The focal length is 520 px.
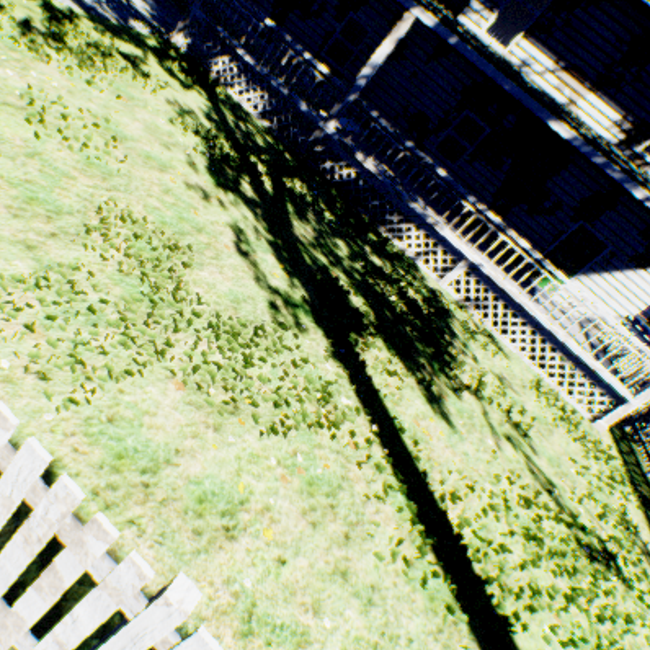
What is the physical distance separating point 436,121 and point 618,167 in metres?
6.77

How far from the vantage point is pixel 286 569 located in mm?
4101

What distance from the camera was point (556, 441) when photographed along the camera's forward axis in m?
11.0

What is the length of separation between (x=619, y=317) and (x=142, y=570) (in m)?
18.7

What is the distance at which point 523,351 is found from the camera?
1402 cm

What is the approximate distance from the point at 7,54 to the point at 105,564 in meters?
7.82

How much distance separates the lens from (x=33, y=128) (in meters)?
5.96

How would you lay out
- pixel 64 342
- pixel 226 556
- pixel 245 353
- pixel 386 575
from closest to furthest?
pixel 226 556
pixel 64 342
pixel 386 575
pixel 245 353

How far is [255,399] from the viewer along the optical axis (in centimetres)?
530

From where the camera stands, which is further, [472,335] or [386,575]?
[472,335]

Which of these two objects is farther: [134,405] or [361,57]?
[361,57]

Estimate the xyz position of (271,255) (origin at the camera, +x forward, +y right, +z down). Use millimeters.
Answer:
(8136, -876, -1099)

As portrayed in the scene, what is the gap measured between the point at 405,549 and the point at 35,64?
8.21 m

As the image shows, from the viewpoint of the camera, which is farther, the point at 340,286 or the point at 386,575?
the point at 340,286

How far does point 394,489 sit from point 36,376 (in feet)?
12.6

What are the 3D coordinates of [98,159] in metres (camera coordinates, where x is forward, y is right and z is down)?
(6.48, -3.01, -2.20)

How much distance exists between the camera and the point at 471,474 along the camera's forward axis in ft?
24.5

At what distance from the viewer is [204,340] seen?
17.7 ft

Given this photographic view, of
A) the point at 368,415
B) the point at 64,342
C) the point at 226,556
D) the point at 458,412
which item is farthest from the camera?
the point at 458,412

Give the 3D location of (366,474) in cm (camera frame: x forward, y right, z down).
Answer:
(575, 40, 158)

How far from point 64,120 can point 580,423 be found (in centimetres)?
1234

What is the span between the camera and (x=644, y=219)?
1688 centimetres

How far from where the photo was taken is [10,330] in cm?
373
